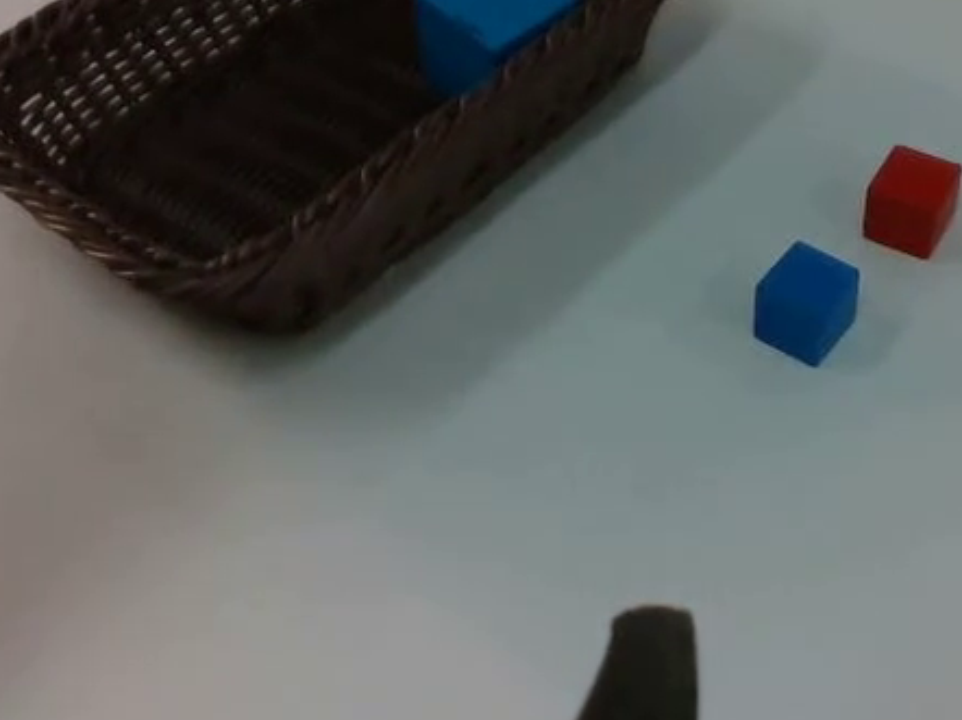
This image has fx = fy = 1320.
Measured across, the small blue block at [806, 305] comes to 3.9 cm.
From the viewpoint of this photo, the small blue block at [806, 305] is 48.2 cm away.
